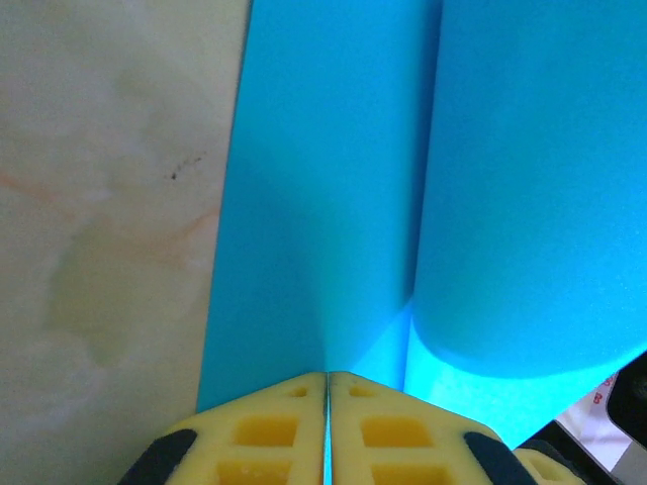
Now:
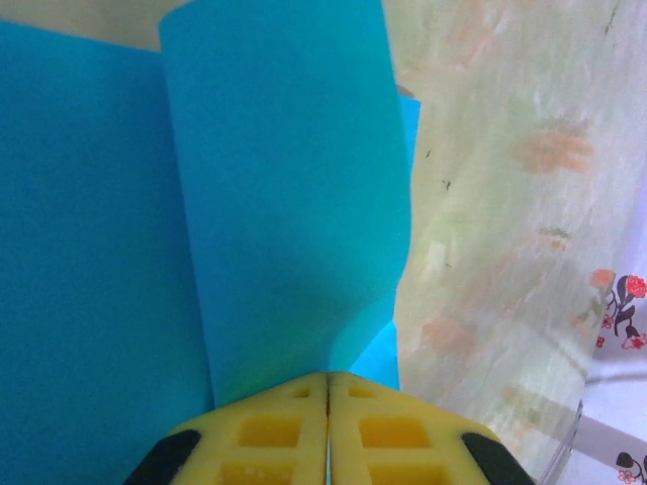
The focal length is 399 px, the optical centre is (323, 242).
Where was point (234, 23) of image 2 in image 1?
out of view
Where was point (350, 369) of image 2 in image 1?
moved
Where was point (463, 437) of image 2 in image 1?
on the gripper
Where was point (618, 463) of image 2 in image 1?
out of view
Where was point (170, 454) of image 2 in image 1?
on the gripper
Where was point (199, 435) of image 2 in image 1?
on the gripper
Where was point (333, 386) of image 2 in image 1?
on the gripper
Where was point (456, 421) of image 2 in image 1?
on the gripper
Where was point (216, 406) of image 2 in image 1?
on the gripper
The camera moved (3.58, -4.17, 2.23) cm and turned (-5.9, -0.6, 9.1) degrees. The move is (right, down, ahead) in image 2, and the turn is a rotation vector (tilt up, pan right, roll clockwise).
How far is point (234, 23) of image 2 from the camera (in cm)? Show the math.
Same point in image 1: out of view, so can't triangulate
Depth ~ 5.4 cm
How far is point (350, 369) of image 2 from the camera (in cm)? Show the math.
Same point in image 1: it moved, so can't triangulate
Depth ~ 9.8 cm
